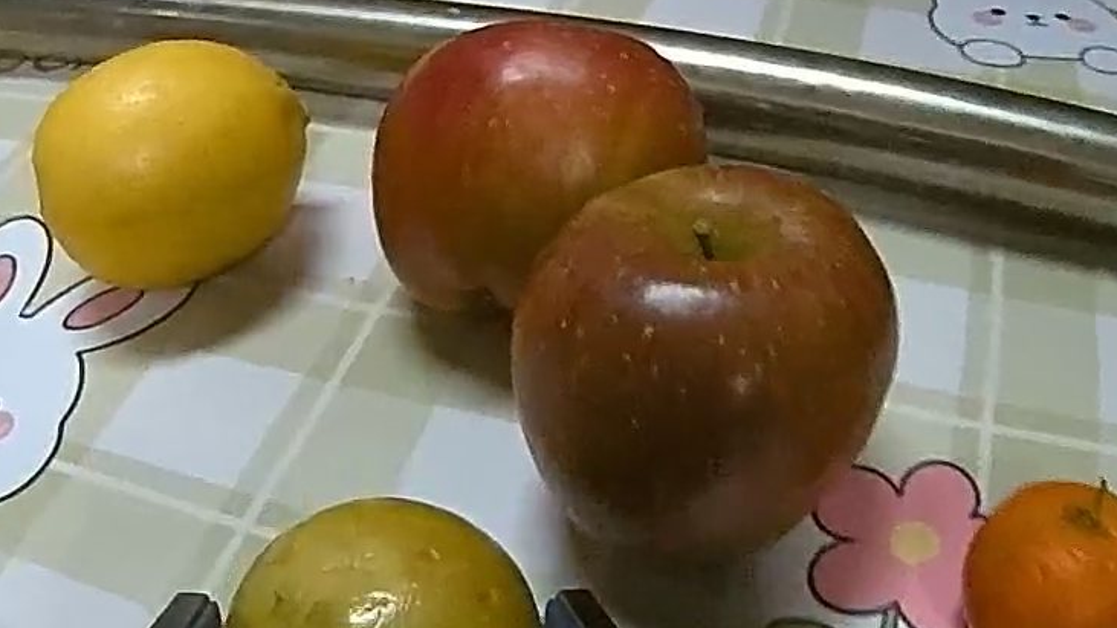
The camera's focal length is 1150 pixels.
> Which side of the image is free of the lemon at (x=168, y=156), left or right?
right
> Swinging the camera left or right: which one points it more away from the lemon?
right
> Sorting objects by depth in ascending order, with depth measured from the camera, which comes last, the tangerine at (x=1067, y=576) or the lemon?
the lemon
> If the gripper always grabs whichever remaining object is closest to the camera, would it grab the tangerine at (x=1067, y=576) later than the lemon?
no
